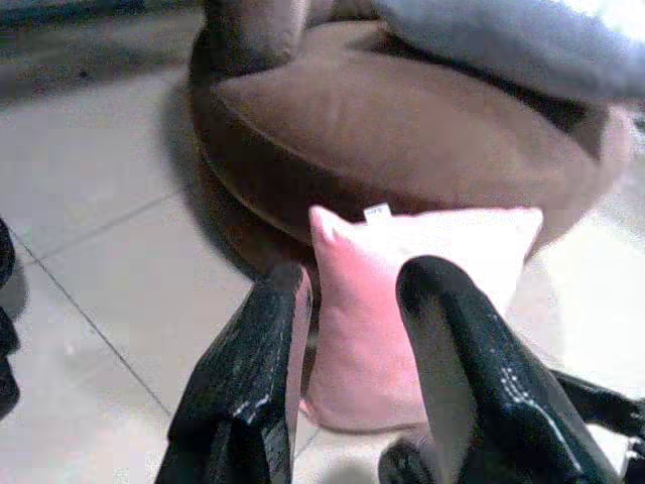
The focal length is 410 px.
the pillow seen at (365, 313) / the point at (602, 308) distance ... 0.773 metres
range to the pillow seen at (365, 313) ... 0.477 metres
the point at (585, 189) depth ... 0.613 metres
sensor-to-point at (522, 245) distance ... 0.504 metres
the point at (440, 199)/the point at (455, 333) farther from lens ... the point at (440, 199)
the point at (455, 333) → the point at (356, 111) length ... 0.514 metres
